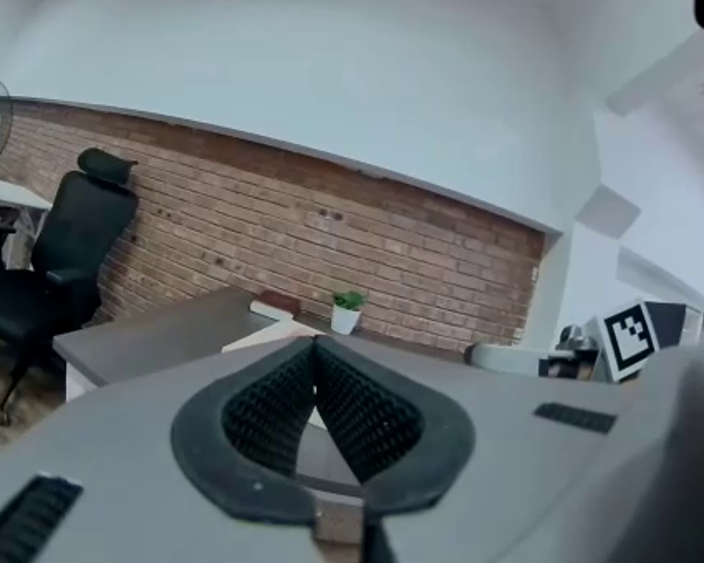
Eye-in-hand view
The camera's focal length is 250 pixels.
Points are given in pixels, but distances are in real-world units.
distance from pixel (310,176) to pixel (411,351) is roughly 0.877 meters
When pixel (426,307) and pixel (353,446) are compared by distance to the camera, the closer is pixel (353,446).
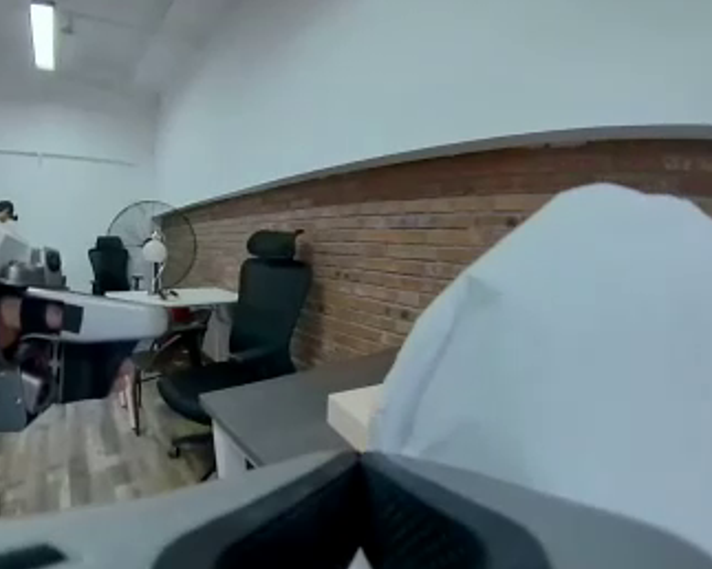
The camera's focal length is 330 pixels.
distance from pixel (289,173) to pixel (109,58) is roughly 3.299 meters
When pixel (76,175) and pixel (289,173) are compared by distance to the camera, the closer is pixel (289,173).
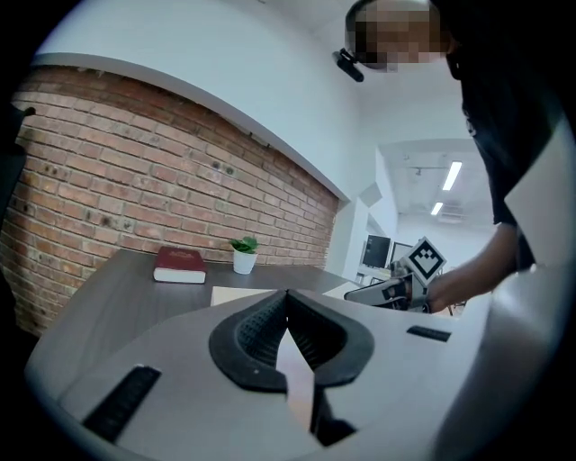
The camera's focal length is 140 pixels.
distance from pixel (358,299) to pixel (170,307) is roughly 0.395 meters
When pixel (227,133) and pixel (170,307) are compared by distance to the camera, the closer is pixel (170,307).
